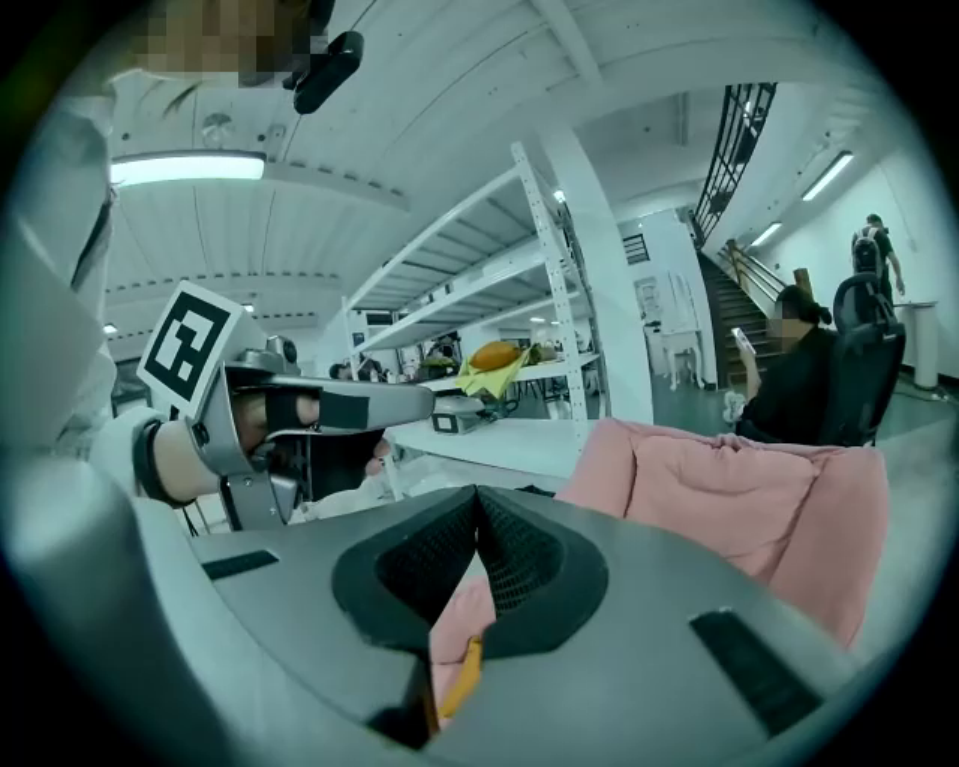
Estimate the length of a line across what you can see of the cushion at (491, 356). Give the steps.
Actual size: about 19.5 cm
Edge pixels: (473, 366), (514, 345)
Size in the image = sqrt((514 - 473)^2 + (366 - 345)^2) = 46 px
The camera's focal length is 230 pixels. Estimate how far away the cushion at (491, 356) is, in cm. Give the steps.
Depth = focal length * actual size / size in the image = 230 * 19.5 / 46 = 97.5 cm
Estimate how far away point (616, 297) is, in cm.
98.3
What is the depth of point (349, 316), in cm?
192.3
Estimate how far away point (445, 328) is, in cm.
178.0
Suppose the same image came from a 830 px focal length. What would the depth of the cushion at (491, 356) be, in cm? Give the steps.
Depth = focal length * actual size / size in the image = 830 * 19.5 / 46 = 351.8 cm
